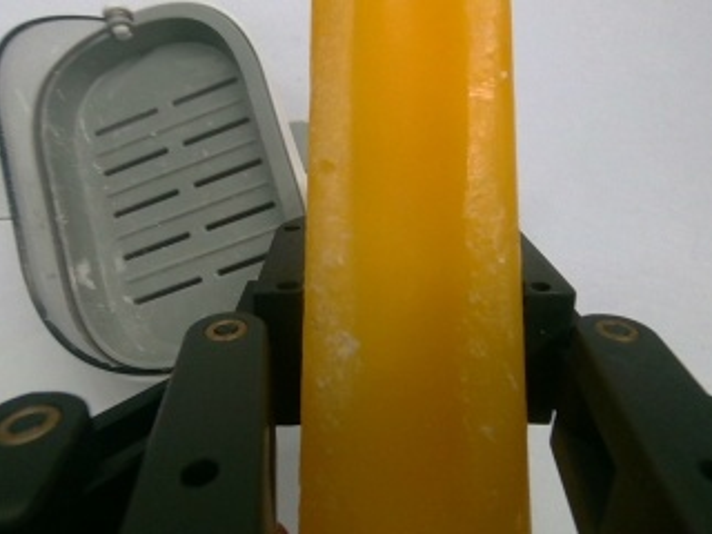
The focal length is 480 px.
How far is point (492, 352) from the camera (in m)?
0.073
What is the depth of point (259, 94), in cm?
15.8
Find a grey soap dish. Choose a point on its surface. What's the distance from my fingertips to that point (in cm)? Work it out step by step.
Where the fingertips would meet: at (384, 246), depth ~ 10.8 cm
Grey soap dish: at (147, 181), depth ~ 17.1 cm
Ahead = object depth - fingertip depth = 17.1 - 10.8 = 6.3 cm
Right of the fingertips ~ -8.1 cm
Down from the fingertips ~ -2.6 cm
Straight-line distance = sqrt(ahead**2 + right**2 + down**2) = sqrt(6.3**2 + (-8.1)**2 + (-2.6)**2) = 10.6 cm
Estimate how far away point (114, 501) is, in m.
0.063
